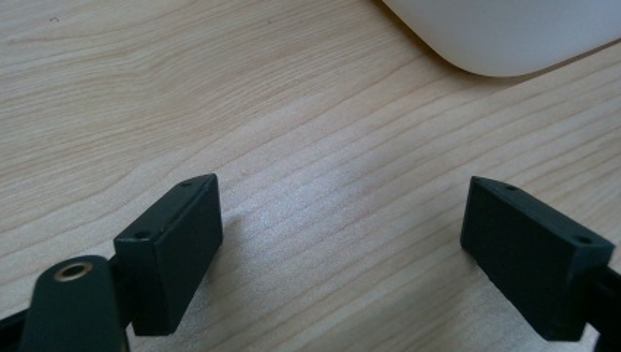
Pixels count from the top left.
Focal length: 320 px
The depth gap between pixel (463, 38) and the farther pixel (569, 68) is 2.1 centimeters.
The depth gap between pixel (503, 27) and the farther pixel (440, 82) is 2.7 centimeters.
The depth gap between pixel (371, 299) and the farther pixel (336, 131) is 2.8 centimeters.
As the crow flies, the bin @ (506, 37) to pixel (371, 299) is 10.2 centimeters.
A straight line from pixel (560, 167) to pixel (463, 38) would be 6.0 centimeters long.
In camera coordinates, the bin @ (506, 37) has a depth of 11.1 centimeters.
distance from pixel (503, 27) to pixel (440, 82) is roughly 3.1 centimeters
